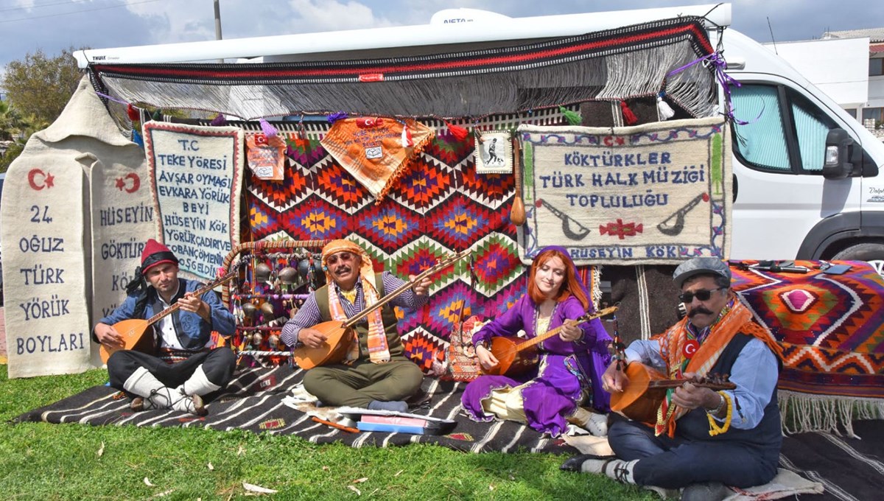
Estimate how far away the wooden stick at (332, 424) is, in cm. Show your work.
Edge pixels: (311, 419), (360, 431)
Physical size ≈ 28.1 cm
Size in pixels = √((360 − 311)² + (431 − 419)²) = 50 px
Focal length ≈ 700 px
Distance = focal length × physical size / size in pixels = 700 × 28.1 / 50 = 393.4 cm
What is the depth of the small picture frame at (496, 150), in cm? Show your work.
Edge pixels: (493, 131), (493, 174)
Physical size ≈ 28.5 cm
Size in pixels = 174 − 131 = 43 px
Distance = focal length × physical size / size in pixels = 700 × 28.5 / 43 = 464.0 cm
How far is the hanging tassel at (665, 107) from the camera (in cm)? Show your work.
Edge pixels: (657, 93), (670, 118)
Physical size ≈ 18.2 cm
Size in pixels = √((670 − 657)² + (118 − 93)²) = 28 px
Distance = focal length × physical size / size in pixels = 700 × 18.2 / 28 = 455.0 cm
